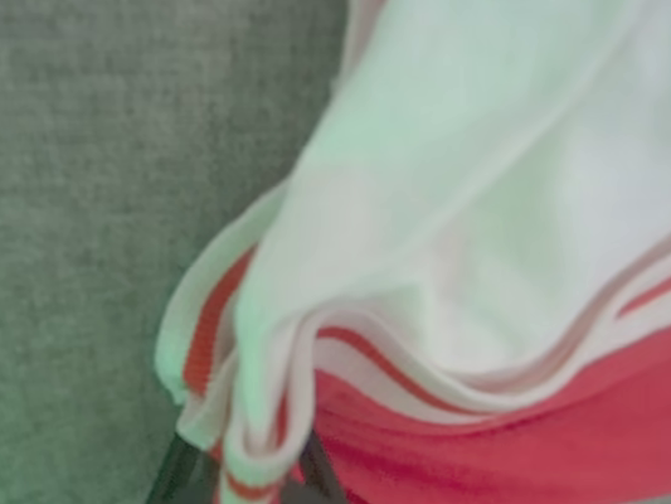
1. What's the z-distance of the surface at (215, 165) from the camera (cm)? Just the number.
8.2
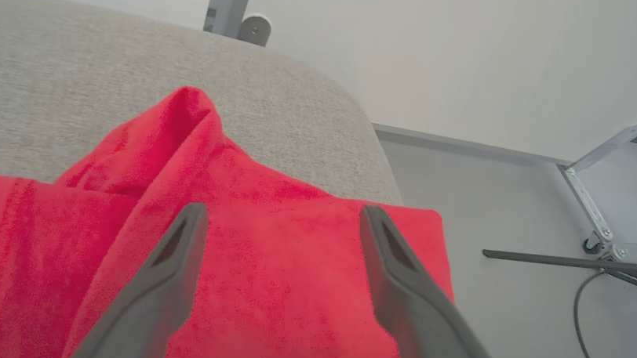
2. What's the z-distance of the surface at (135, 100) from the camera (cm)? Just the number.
25.1
